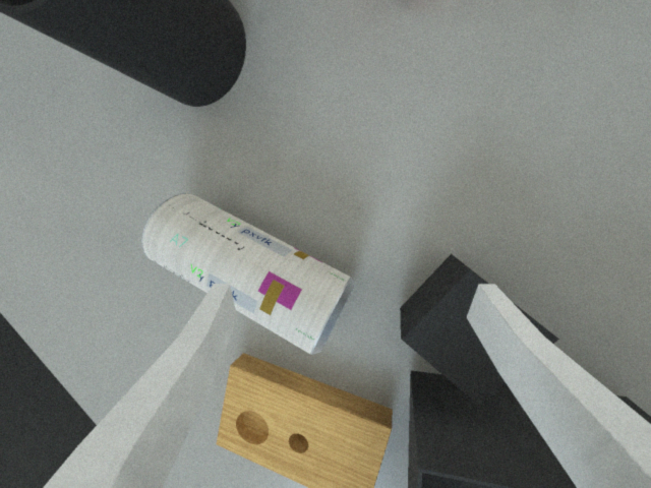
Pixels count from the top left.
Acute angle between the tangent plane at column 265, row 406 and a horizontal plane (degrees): 0°
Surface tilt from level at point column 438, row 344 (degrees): 0°
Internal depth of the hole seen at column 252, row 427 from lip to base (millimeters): 9 millimetres
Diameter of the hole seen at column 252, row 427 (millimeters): 27 millimetres
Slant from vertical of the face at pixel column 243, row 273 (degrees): 75°
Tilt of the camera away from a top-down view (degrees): 16°
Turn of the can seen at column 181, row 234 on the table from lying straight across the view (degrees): 25°
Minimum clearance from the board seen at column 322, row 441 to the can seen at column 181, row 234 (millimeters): 41 millimetres
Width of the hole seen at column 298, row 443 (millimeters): 15 millimetres
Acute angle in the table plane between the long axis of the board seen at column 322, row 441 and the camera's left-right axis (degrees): 13°
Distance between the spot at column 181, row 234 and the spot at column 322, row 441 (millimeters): 170 millimetres
